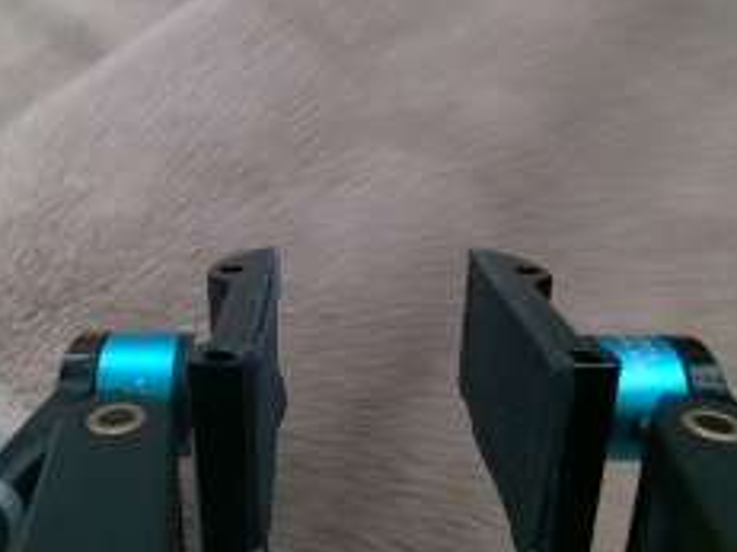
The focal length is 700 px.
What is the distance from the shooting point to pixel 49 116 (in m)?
0.19

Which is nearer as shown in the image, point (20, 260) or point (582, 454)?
point (582, 454)

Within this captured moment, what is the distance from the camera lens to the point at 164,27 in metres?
0.22

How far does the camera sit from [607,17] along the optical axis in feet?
0.74

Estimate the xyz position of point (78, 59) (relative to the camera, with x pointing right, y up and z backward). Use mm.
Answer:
(-94, 70, -215)

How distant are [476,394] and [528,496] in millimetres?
21

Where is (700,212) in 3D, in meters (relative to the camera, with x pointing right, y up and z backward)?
(0.086, 0.017, -0.189)

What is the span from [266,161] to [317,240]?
29 millimetres

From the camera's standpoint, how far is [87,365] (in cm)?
8.0

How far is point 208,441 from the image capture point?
2.97 inches

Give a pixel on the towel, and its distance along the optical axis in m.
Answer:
[588, 132], 0.202 m

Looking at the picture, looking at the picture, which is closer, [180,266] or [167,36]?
[180,266]

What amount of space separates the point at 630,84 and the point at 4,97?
0.19 metres

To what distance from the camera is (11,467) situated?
0.07m

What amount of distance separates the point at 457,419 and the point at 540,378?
0.08 meters

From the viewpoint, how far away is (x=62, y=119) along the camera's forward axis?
193mm

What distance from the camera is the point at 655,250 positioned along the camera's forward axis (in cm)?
18.2

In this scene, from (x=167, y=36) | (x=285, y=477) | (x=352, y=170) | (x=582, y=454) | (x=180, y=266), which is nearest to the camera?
(x=582, y=454)
